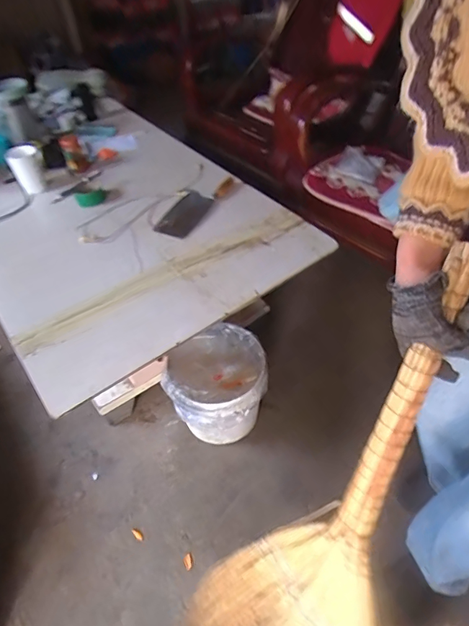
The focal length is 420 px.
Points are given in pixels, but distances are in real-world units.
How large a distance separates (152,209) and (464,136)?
1054 mm

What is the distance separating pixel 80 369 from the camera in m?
0.810

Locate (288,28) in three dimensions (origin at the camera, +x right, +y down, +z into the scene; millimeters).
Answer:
(315, -1646, 2423)

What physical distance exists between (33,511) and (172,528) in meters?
0.381

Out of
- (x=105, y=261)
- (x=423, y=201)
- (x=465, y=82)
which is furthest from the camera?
(x=105, y=261)

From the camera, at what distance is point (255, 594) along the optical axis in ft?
2.261

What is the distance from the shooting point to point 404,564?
0.872 metres

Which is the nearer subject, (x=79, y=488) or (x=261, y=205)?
(x=79, y=488)

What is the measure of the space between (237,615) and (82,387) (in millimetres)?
479

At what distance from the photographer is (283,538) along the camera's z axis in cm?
64.6

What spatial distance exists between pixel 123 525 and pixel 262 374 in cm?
50.0

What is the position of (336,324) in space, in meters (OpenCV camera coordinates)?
(0.351, 0.040, 1.439)

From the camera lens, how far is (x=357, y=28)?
1861 mm

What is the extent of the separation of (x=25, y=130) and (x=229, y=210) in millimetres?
794

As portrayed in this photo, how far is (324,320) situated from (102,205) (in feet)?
2.627

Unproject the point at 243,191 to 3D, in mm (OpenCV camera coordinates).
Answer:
(27, -367, 1266)

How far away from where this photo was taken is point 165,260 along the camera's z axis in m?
1.039

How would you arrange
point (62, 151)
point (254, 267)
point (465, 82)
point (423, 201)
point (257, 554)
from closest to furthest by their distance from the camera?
1. point (465, 82)
2. point (423, 201)
3. point (257, 554)
4. point (254, 267)
5. point (62, 151)

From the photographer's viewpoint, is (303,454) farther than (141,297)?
Yes

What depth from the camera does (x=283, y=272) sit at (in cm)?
102.8

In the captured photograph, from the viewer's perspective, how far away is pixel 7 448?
3.702 feet

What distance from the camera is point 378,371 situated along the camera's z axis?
143.0 centimetres

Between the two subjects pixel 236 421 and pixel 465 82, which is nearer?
pixel 465 82
